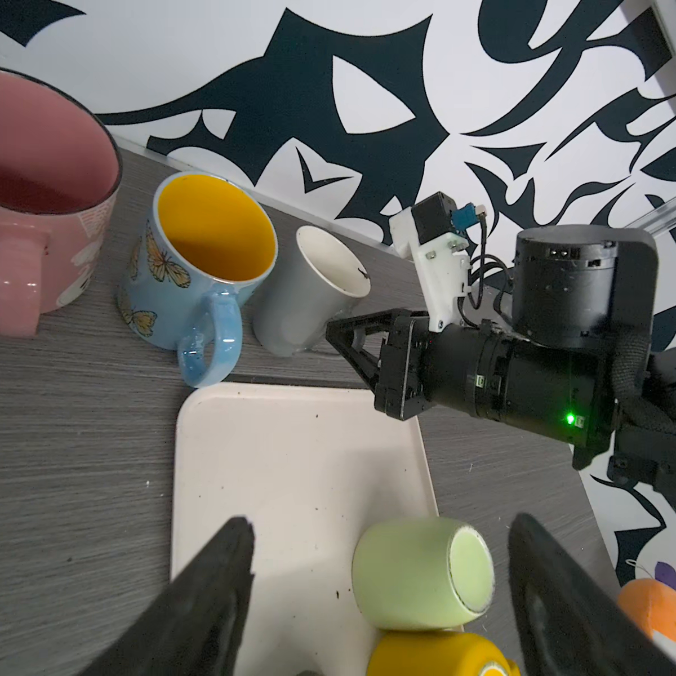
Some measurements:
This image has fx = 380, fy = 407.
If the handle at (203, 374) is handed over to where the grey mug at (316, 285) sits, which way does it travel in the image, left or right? Right.
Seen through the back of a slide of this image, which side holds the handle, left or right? Right.
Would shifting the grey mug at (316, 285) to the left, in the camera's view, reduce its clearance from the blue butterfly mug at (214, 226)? Yes.
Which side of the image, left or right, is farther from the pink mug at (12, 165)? Right.
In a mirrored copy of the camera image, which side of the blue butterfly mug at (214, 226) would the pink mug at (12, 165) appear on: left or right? Right.
